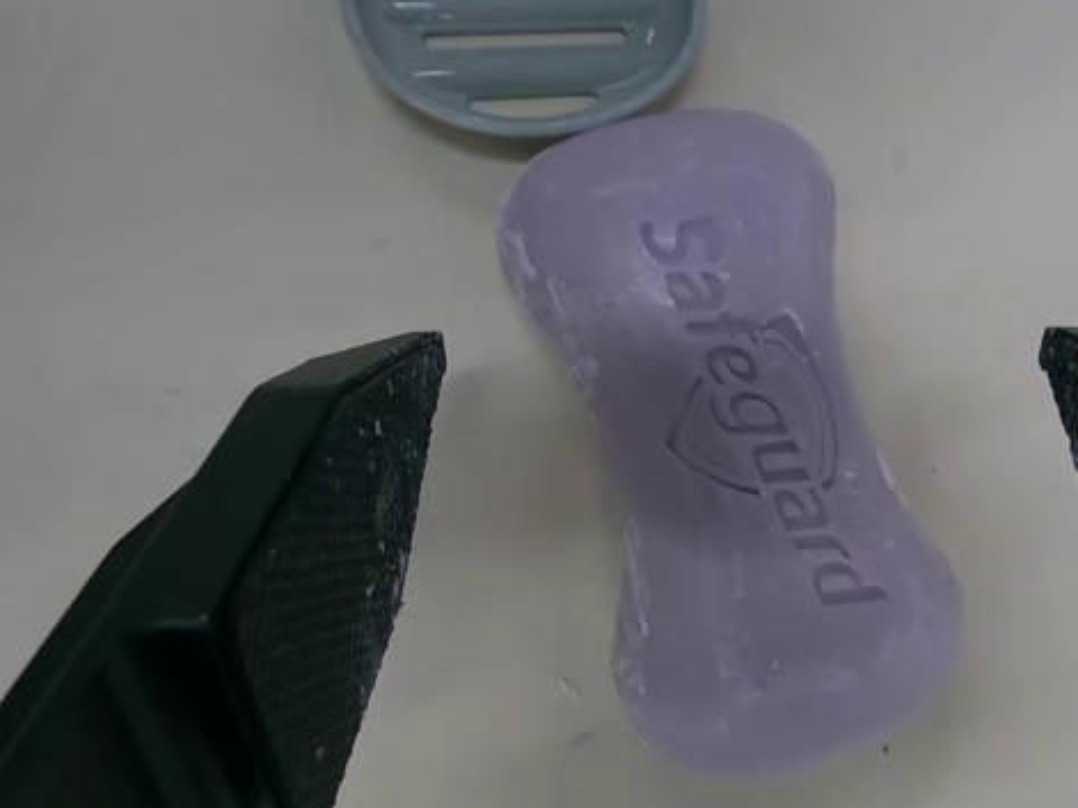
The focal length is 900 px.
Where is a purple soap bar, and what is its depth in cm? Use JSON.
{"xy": [786, 619], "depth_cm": 10.2}
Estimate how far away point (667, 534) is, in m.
0.10
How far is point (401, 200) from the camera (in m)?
0.13
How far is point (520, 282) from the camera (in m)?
0.11
